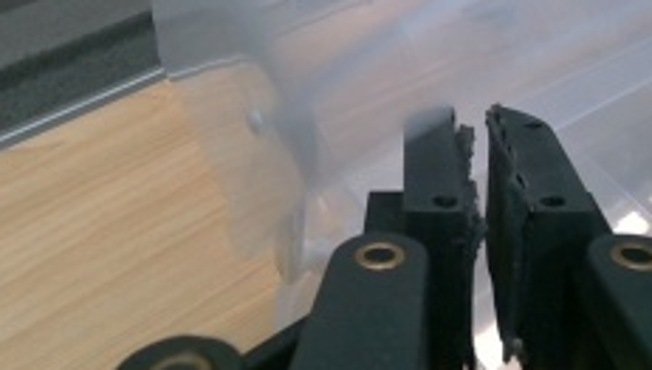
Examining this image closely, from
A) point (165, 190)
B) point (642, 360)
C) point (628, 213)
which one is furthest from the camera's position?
point (165, 190)

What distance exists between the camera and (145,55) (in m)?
1.378

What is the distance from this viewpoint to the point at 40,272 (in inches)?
14.45

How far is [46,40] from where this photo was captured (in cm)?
142.5

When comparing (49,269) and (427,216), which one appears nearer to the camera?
(427,216)

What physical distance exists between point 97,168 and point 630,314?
0.393m

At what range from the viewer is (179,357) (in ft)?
0.208

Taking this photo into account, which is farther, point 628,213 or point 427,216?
point 628,213

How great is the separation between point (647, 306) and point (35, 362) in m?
0.334

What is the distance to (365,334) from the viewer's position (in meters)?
0.062

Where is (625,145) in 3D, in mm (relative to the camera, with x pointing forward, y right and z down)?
(359, 186, -24)

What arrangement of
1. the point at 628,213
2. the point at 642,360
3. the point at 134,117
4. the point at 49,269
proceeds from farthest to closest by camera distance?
the point at 134,117 > the point at 49,269 > the point at 628,213 > the point at 642,360

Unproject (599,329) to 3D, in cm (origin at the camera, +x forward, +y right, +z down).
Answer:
(6.7, 3.1, 1.6)

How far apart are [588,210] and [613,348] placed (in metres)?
0.020

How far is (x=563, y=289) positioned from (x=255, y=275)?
11.24 inches

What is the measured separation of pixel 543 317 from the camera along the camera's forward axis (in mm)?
81

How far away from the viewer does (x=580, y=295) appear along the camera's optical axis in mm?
74

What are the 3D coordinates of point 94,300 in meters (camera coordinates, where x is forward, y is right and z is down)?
(0.354, -0.121, 0.060)

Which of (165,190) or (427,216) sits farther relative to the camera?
(165,190)

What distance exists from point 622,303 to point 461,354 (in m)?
0.027

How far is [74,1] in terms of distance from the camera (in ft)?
4.943

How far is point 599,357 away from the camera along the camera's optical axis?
0.234 ft

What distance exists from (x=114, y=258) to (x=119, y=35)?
1.170 meters
